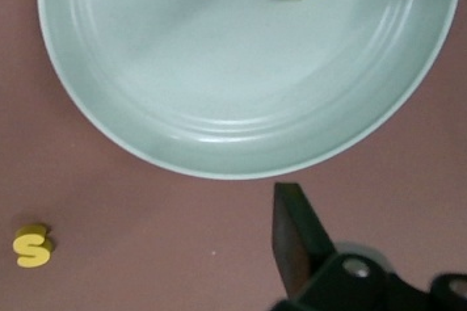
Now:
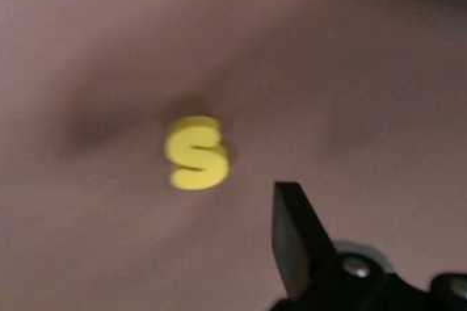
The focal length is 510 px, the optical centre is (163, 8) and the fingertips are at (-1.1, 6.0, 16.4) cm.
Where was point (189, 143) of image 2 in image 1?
[27, 242]
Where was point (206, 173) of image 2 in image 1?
[37, 258]
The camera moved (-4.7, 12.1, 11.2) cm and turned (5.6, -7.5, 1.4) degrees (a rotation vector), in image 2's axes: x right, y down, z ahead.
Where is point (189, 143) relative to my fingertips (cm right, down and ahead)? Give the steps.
In image 1: (27, 242)
Lens distortion: small
Without the rotation = (27, 242) rotated by (-5.6, 7.5, -1.4) degrees = (98, 301)
Shift in y = 301 - 143 = 158 px
Pixels from centre = 301 - 8 = 293 px
Depth = (focal length * move down - pixels from centre * move ahead) / shift = (510 * 12.1 - 293 * 11.2) / 158 = (6171 - 3281.6) / 158 = 2889.4 / 158 = 18.3 cm
Right of the camera = (x - centre x) * depth / focal length = (189 - 163) * 18.3 / 510 = 0.9 cm
Down from the camera = (y - centre y) * depth / focal length = (143 - 8) * 18.3 / 510 = 4.8 cm
From the fingertips = (right, down, depth) - fingertips = (0.9, 4.8, 18.3) - (-1.1, 6.0, 16.4) = (2.0, -1.2, 1.9) cm
Between the fingers? no
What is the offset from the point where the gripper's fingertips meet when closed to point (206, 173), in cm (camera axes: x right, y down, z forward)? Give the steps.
In image 1: (37, 258)
Lens distortion: small
Without the rotation = (37, 258) rotated by (-5.6, 7.5, -1.4) degrees = (108, 319)
Shift in y = 319 - 173 = 146 px
Pixels from centre = 319 - 8 = 311 px
Depth = (focal length * move down - pixels from centre * move ahead) / shift = (510 * 12.1 - 311 * 11.2) / 146 = (6171 - 3483.2) / 146 = 2687.8 / 146 = 18.4 cm
Right of the camera = (x - centre x) * depth / focal length = (206 - 163) * 18.4 / 510 = 1.6 cm
Down from the camera = (y - centre y) * depth / focal length = (173 - 8) * 18.4 / 510 = 6.0 cm
From the fingertips = (right, down, depth) - fingertips = (1.6, 6.0, 18.4) - (-1.1, 6.0, 16.4) = (2.7, 0.0, 2.0) cm
Between the fingers? no
